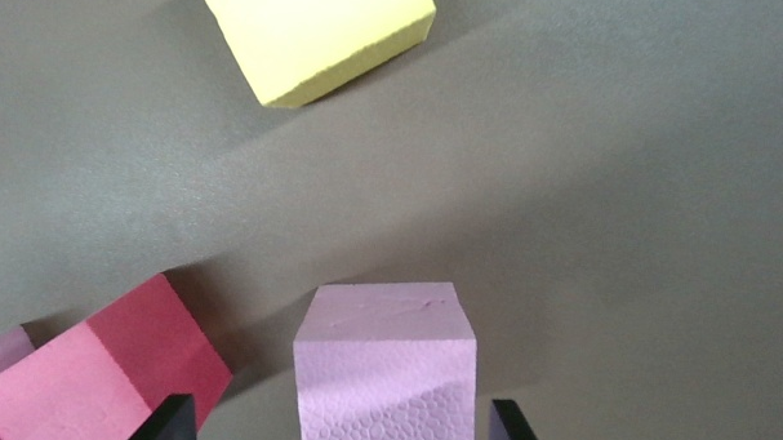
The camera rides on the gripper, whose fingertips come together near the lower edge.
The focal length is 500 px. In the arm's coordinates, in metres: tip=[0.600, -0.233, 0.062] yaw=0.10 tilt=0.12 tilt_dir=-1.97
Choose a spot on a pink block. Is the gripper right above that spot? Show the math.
Pink block: at (386, 352)
Where the gripper would land: (345, 415)
Gap right in the picture ≈ 0.014 m
Gap up in the picture ≈ 0.023 m
Picture right, in the arm's axes = (cos(yaw), sin(yaw)) = (cos(0.10), sin(0.10)) = (0.995, 0.100)
Picture up, in the arm's axes = (-sin(yaw), cos(yaw)) = (-0.100, 0.995)
Move = gap right × picture right + gap up × picture up = 0.014 × (0.995, 0.100) + 0.023 × (-0.100, 0.995) = (0.012, 0.024) m
Target = tip + move = (0.600, -0.233) + (0.012, 0.024) = (0.612, -0.209) m
Length of the move = √(0.012² + 0.024²) = 0.027 m
Lined up (within 0.02 m)? 0.027 ≥ 0.02, so no
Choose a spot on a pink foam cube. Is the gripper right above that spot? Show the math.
Pink foam cube: at (74, 399)
Where the gripper would land: (345, 415)
Gap right in the picture ≈ -0.099 m
Gap up in the picture ≈ 0.002 m
Picture right, in the arm's axes = (cos(yaw), sin(yaw)) = (cos(0.10), sin(0.10)) = (0.995, 0.100)
Picture up, in the arm's axes = (-sin(yaw), cos(yaw)) = (-0.100, 0.995)
Move = gap right × picture right + gap up × picture up = -0.099 × (0.995, 0.100) + 0.002 × (-0.100, 0.995) = (-0.099, -0.008) m
Target = tip + move = (0.600, -0.233) + (-0.099, -0.008) = (0.501, -0.241) m
Length of the move = √((-0.099)² + (-0.008)²) = 0.099 m
Lined up (within 0.02 m)? 0.099 ≥ 0.02, so no
